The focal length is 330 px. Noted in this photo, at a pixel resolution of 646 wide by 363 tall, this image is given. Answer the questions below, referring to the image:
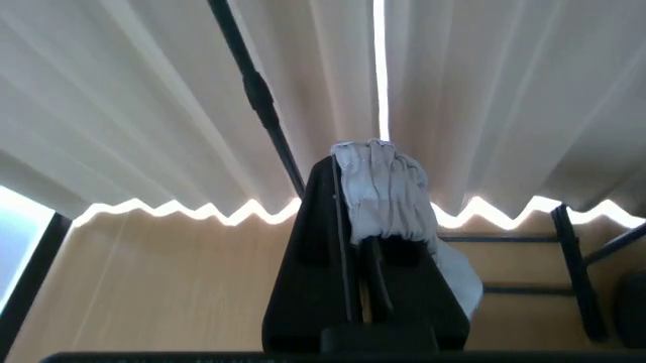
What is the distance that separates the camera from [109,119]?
2.751 feet

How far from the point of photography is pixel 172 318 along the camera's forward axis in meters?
1.193

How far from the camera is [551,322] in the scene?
0.947m

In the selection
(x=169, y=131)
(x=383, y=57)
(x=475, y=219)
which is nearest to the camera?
(x=383, y=57)

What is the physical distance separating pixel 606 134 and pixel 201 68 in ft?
2.865

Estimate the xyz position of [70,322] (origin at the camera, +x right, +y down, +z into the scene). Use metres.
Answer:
(-0.963, 0.550, 1.265)

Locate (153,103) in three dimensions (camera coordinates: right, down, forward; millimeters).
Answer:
(-396, -187, 791)

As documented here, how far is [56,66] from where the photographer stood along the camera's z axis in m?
0.678

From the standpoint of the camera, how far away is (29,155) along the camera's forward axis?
106.0 centimetres

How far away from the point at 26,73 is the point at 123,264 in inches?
33.96

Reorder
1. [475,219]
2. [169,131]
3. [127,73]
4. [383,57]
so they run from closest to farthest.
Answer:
[383,57], [127,73], [169,131], [475,219]

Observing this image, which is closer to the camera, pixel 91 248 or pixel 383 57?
pixel 383 57

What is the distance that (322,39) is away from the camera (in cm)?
62.0

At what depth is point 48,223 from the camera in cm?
139.2

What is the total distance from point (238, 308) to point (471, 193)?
86.9cm

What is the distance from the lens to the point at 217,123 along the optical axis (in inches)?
31.19

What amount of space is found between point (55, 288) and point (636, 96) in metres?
1.935

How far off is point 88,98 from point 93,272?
0.902 m

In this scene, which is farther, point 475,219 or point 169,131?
point 475,219

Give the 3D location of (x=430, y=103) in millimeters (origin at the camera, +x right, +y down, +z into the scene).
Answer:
(230, -160, 680)

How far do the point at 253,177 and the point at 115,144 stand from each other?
1.332 ft

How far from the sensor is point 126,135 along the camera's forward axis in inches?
35.48

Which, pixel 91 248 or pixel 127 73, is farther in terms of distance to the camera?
pixel 91 248
